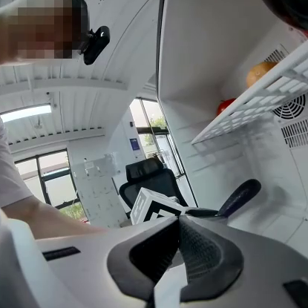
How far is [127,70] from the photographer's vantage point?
6.011 feet

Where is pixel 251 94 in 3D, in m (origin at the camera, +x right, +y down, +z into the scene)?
(0.086, -0.058, 0.072)

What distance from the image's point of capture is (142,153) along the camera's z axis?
13.471 ft

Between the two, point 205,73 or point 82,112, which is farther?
point 82,112

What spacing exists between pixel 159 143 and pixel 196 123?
15.435 ft

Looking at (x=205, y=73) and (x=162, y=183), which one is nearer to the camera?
(x=205, y=73)

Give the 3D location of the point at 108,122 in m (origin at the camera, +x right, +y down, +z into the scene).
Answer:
(-1.343, -0.908, 3.267)

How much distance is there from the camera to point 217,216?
197 mm

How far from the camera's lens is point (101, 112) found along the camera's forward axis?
2.81 meters

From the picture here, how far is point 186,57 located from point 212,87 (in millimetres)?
149

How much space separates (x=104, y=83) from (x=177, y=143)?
2263 millimetres

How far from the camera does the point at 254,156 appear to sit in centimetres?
23.6

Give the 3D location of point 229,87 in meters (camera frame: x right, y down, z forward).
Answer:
(0.206, -0.199, 0.249)

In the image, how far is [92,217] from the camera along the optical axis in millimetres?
2356

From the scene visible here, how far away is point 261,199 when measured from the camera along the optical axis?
0.22 metres

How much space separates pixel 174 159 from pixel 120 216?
3.37 m

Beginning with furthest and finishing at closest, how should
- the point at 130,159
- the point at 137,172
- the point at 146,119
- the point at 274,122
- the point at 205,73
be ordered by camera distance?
the point at 146,119, the point at 130,159, the point at 137,172, the point at 205,73, the point at 274,122

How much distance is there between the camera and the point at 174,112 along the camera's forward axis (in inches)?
11.61

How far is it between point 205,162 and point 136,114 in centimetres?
478.6

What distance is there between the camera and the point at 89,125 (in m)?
3.16

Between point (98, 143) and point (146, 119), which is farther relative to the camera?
point (146, 119)

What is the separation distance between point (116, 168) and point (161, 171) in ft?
7.95

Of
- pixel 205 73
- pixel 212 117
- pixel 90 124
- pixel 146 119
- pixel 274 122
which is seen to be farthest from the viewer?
pixel 146 119
